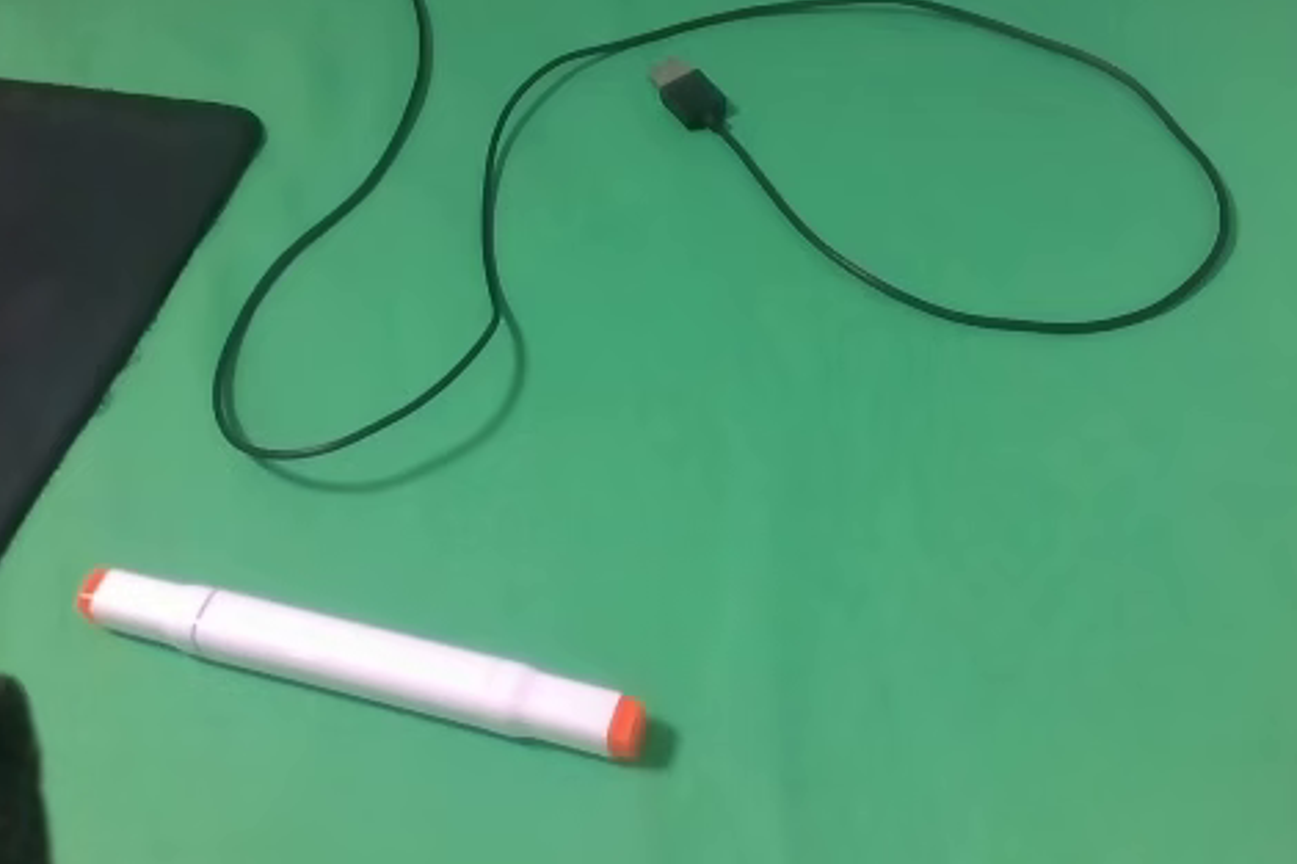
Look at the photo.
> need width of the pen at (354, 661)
0.017 m
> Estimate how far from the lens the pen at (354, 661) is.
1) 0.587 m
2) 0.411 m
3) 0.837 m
2)
